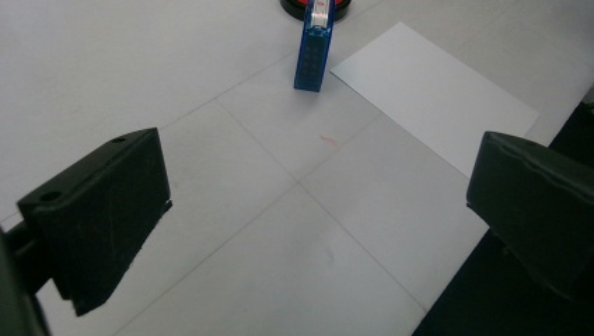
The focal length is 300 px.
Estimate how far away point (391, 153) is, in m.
0.218
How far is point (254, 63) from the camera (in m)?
0.246
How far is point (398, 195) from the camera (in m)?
0.202
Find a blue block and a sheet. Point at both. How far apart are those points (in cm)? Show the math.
Blue block: at (313, 58), depth ≈ 21.1 cm
Sheet: at (436, 94), depth ≈ 25.2 cm
Offset across the image ≈ 10.6 cm
Depth offset = 25.2 − 21.1 = 4.1 cm
Straight-line distance = √(offset across the image² + depth offset²) = √(10.6² + 4.1²) = 11.4 cm
